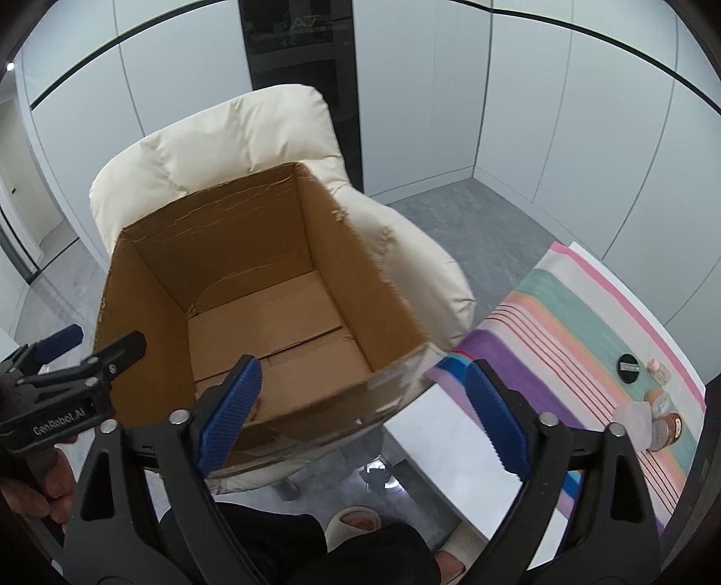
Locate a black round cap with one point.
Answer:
(628, 368)

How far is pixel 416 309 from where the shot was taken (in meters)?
0.400

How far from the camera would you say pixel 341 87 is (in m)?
0.802

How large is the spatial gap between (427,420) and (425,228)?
1.017 metres

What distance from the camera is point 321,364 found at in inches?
15.05

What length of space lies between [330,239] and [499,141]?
134.6 cm

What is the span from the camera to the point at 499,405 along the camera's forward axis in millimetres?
78

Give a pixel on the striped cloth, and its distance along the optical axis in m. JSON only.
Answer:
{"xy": [586, 315], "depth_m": 0.357}

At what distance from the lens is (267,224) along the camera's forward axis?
1.288 feet

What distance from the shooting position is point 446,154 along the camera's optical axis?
4.176 feet

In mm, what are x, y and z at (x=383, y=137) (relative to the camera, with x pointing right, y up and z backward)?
(94, 612, -1040)

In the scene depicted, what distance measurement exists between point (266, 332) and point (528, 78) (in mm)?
1414

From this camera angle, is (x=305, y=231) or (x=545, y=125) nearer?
(x=305, y=231)

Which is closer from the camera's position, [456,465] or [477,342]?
[456,465]

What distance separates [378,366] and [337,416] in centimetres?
13.0

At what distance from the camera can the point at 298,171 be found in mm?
341

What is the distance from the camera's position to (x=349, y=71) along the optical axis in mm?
765

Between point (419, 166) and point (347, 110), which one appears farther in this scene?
point (419, 166)

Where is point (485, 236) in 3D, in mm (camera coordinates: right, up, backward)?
(564, 214, -1153)

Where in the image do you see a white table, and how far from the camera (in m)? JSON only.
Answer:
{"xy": [451, 453], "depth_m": 0.262}
